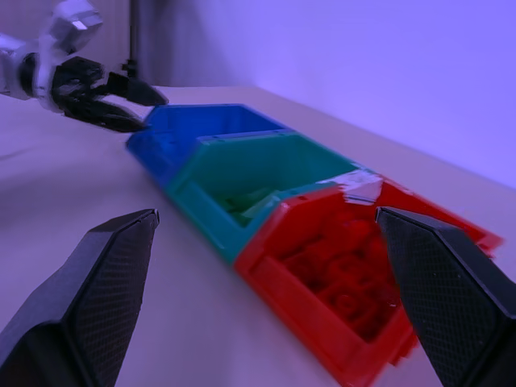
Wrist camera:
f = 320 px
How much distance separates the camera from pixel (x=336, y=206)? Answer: ~28.1cm
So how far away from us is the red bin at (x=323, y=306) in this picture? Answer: ~20.5cm
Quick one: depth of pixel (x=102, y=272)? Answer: ~6.5cm
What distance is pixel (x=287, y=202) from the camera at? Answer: ~24.3cm
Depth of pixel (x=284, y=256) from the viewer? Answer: ~25.9cm
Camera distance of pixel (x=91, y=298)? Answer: ~6.1cm
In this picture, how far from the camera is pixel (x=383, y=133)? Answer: ~72.3cm
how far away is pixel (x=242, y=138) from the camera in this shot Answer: ~33.9cm
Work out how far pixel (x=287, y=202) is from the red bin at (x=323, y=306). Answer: ~7.8cm
